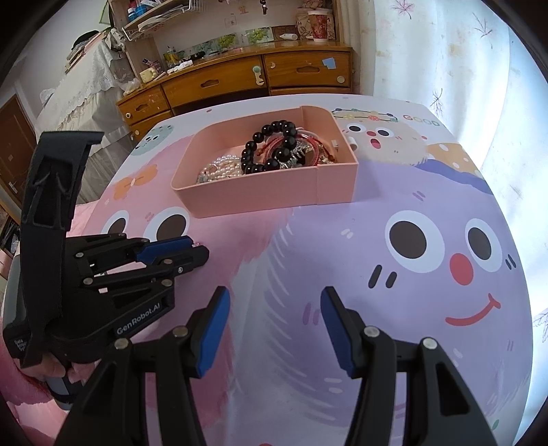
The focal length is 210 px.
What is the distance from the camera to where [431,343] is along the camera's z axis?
0.199ft

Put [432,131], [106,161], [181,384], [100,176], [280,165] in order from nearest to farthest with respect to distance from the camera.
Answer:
[181,384] < [280,165] < [432,131] < [106,161] < [100,176]

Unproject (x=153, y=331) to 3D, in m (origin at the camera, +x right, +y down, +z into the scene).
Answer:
(-0.113, 0.088, 0.156)

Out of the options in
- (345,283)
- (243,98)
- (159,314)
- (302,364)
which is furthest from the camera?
(243,98)

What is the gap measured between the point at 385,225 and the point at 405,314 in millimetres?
84

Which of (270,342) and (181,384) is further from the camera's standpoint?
(270,342)

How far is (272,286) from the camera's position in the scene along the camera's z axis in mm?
165

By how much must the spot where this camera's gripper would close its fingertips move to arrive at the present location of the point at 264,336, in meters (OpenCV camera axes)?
(-0.009, 0.039, 0.016)

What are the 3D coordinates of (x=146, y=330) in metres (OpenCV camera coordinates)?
(-0.123, 0.090, 0.157)

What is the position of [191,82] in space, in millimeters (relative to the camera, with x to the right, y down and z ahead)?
(-366, -677, 684)

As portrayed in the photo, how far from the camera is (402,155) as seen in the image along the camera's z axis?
0.745ft

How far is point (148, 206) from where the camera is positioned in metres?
0.25

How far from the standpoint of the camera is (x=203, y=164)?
250 millimetres

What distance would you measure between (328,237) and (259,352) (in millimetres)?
112

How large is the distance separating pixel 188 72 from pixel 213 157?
0.76 meters

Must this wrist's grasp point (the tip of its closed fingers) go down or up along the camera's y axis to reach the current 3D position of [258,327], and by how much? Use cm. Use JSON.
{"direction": "down", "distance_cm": 3.3}

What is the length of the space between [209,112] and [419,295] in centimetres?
48.2

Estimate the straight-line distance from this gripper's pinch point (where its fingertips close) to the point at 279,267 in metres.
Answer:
0.05

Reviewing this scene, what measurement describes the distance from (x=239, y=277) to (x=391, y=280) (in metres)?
0.13

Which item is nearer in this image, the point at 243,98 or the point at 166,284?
the point at 166,284

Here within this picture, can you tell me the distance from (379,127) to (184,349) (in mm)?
354

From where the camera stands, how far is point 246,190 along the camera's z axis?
0.18 m

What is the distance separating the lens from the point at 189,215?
22.3 cm

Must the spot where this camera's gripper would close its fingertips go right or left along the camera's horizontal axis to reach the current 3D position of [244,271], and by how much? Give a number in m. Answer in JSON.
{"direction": "left", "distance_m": 0.028}

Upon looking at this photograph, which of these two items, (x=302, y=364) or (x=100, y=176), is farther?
(x=100, y=176)

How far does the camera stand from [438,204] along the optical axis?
0.18 metres

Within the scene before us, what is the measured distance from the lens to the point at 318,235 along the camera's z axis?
18.4 centimetres
